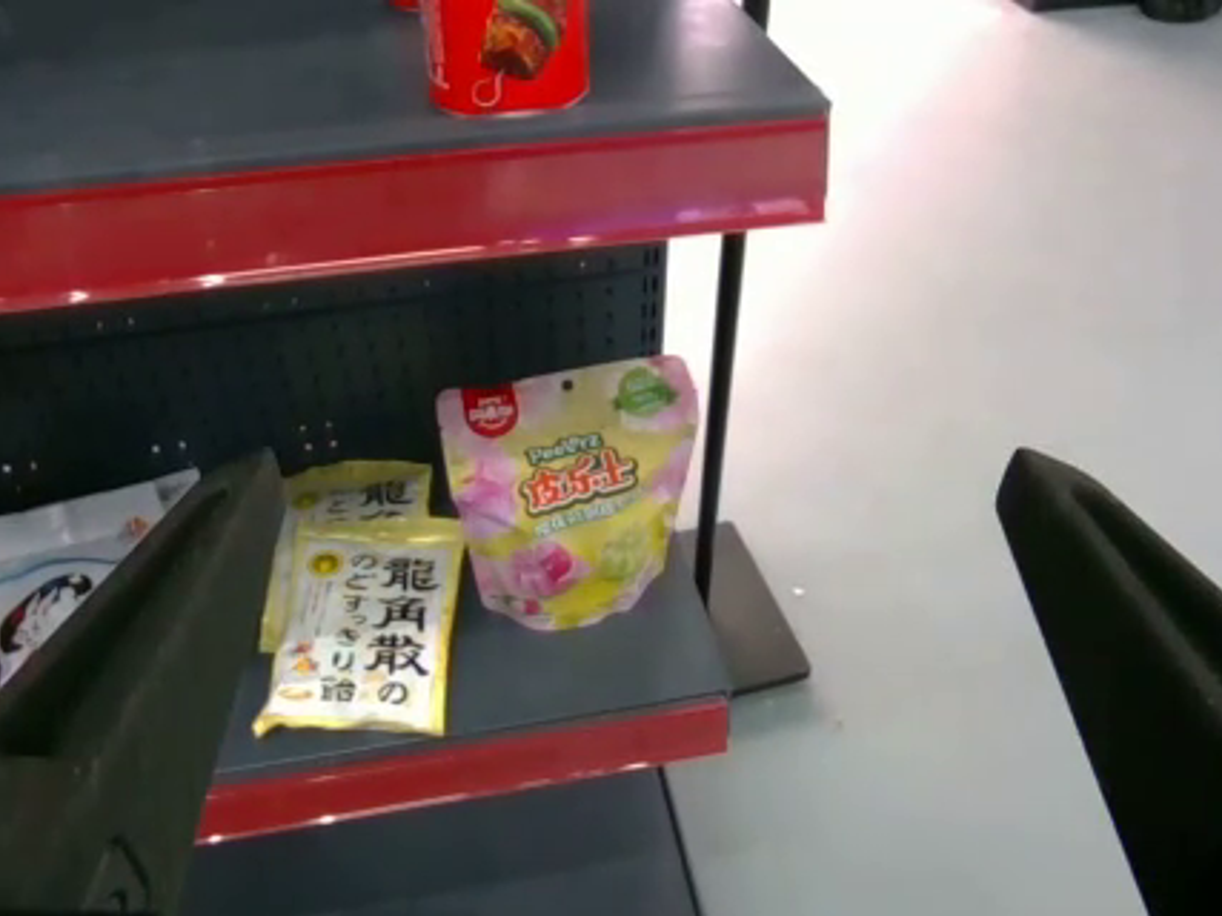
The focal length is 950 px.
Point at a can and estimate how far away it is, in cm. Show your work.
Pixel: (505, 44)
Edges: (427, 57), (588, 57)
Size in pixels = 588 - 427 = 161 px
Physical size ≈ 6.0 cm
Depth = focal length * physical size / size in pixels = 950 * 6.0 / 161 = 35.4 cm
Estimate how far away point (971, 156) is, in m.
2.25
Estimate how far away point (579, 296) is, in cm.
76.9
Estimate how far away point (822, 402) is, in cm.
171.2
